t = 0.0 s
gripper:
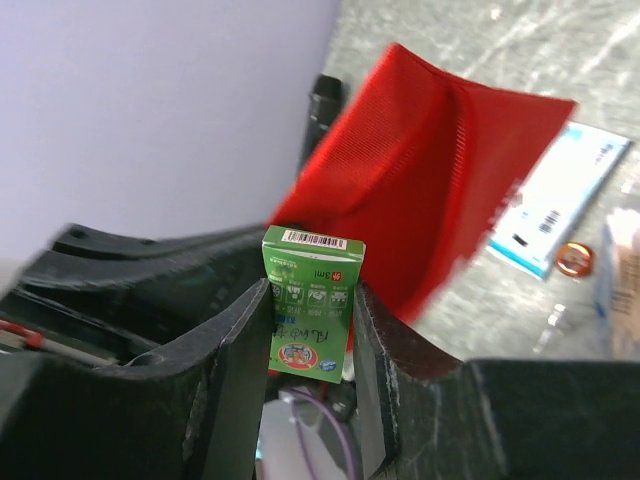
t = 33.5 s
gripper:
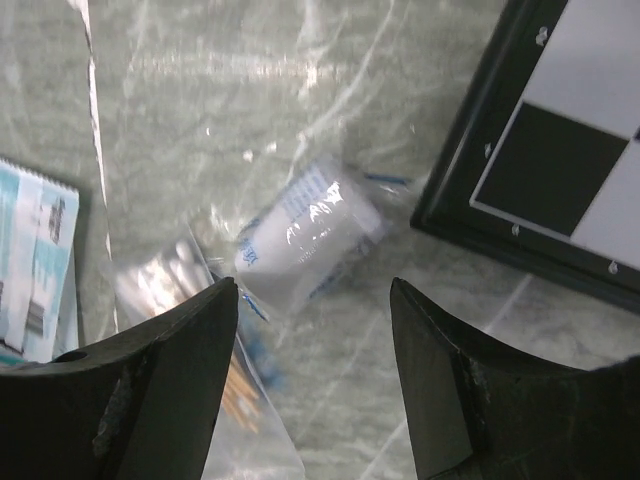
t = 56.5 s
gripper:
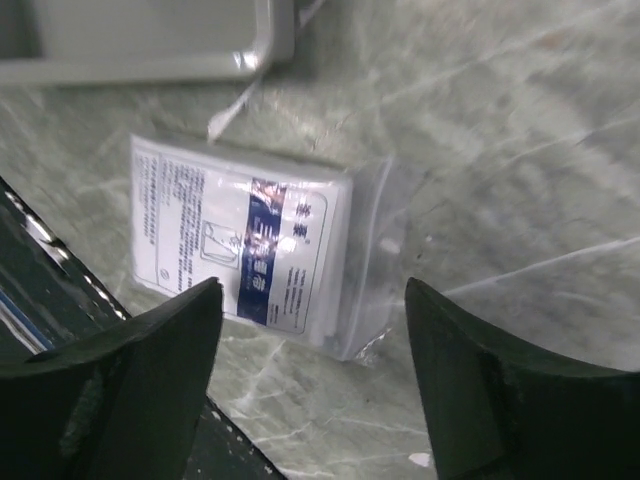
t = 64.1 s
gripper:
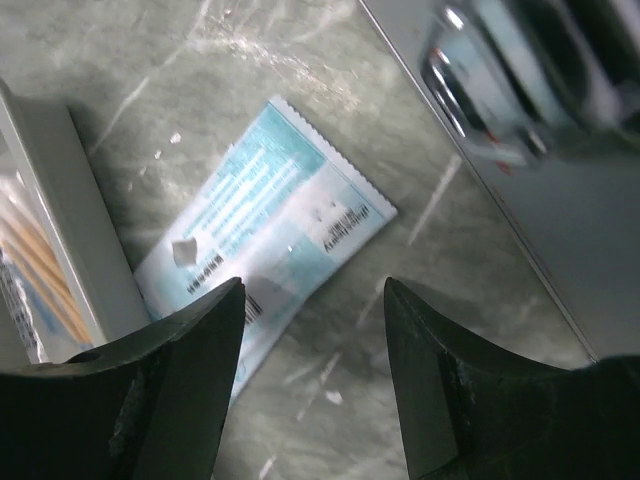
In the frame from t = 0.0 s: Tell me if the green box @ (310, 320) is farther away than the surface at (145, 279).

No

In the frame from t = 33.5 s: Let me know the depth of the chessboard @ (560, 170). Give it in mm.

126

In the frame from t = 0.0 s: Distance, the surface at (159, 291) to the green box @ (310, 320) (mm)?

81

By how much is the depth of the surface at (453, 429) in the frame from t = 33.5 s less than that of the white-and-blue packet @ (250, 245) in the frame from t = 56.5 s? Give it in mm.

75

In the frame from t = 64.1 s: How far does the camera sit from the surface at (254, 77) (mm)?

147

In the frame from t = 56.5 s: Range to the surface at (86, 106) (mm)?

182

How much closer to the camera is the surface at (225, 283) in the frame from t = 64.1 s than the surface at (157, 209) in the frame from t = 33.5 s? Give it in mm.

40

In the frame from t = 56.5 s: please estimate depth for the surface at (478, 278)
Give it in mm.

153

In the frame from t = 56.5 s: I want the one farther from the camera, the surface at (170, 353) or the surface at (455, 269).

surface at (455, 269)

